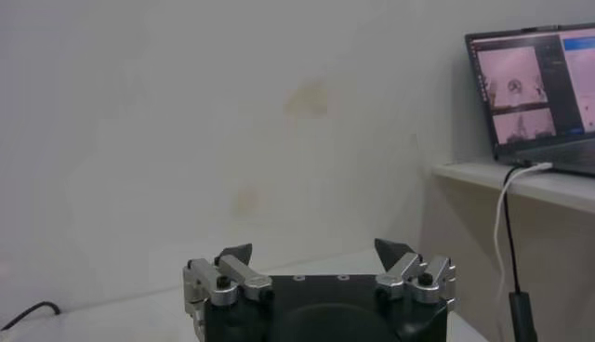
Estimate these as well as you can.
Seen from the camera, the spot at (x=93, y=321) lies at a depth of 20.0 inches.
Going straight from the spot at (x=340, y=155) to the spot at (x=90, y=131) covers 17.8 inches.
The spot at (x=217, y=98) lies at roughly 21.7 inches from the camera.
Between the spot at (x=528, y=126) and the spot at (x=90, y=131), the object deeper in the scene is the spot at (x=528, y=126).
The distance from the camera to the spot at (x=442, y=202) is 27.1 inches.
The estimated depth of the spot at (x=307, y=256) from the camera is 25.0 inches.
